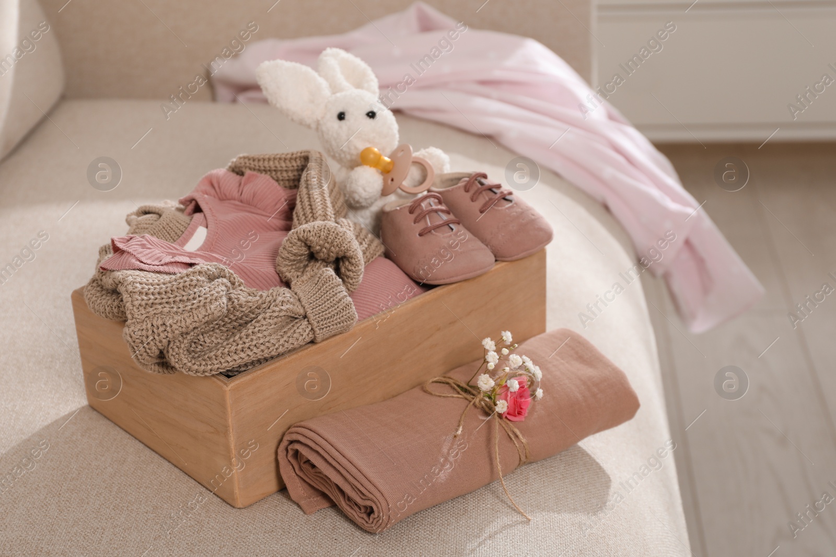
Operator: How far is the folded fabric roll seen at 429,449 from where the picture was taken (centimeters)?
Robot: 76.7 centimeters
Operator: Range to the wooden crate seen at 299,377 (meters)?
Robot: 0.766 meters
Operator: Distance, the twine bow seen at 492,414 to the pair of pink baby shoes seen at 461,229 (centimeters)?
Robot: 15.3 centimeters
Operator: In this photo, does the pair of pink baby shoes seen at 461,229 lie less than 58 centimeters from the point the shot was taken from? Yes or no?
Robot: no
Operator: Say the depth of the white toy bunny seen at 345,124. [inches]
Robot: 35.7 inches
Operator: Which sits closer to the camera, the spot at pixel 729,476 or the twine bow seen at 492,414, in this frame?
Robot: the twine bow seen at 492,414
